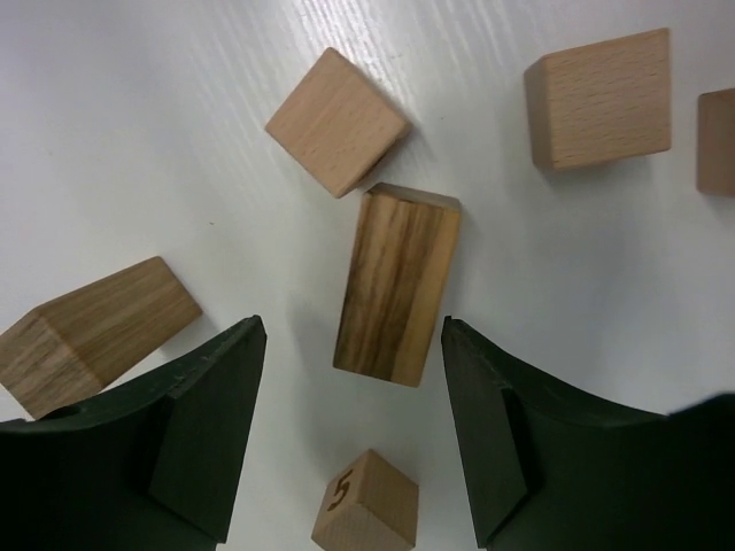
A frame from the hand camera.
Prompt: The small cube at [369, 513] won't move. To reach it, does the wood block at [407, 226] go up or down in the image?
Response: Down

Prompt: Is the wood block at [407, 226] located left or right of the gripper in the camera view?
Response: Right

